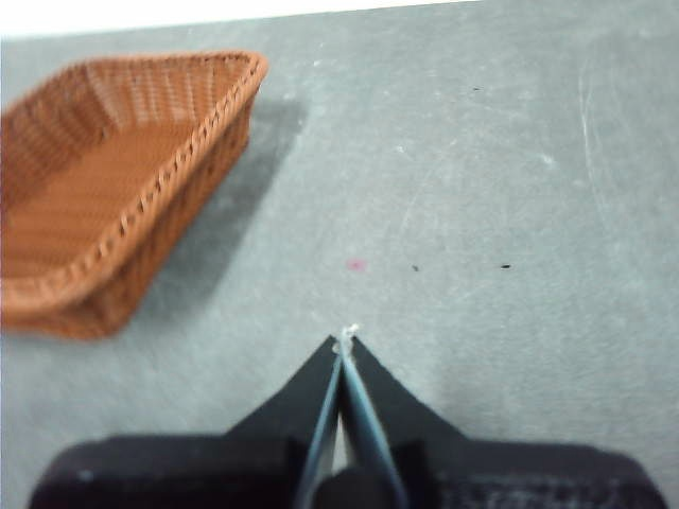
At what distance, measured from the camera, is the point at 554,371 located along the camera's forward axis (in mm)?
227

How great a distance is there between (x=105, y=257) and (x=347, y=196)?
17.1cm

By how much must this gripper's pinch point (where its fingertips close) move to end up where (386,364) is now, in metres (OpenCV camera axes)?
(0.019, 0.030, 0.105)

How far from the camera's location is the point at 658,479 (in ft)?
0.614

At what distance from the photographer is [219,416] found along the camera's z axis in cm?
22.8

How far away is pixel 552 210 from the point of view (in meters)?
0.311

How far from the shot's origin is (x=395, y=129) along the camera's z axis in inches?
16.10

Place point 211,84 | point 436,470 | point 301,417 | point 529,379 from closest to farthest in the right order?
1. point 436,470
2. point 301,417
3. point 529,379
4. point 211,84

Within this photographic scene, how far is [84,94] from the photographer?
0.415 meters

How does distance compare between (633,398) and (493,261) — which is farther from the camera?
(493,261)

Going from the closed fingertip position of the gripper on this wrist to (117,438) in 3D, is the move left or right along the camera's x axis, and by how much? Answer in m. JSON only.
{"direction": "left", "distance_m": 0.027}

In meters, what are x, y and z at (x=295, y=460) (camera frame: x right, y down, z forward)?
(-0.007, 0.028, 0.064)

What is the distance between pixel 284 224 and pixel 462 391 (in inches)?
6.53

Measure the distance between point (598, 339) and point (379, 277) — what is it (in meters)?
0.118

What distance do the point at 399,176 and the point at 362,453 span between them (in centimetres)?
28.2

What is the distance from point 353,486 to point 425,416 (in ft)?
0.083

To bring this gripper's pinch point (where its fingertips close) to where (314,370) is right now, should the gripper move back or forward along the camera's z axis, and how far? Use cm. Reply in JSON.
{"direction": "back", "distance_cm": 3.1}

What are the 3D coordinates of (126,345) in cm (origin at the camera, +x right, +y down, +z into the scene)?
(-12.2, 5.1, 26.5)

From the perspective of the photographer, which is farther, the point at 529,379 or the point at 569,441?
the point at 529,379

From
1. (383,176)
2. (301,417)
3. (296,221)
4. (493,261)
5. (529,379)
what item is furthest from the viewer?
(383,176)

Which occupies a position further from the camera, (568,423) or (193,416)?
(193,416)

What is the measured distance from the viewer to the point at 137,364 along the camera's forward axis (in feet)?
0.836

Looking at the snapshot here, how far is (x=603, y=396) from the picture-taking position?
0.215 m

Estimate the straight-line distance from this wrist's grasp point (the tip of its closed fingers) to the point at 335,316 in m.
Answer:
0.132

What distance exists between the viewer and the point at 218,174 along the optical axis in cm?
35.4

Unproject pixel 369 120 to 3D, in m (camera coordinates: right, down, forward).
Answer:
(0.019, -0.118, 0.426)

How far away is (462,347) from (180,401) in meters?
0.142
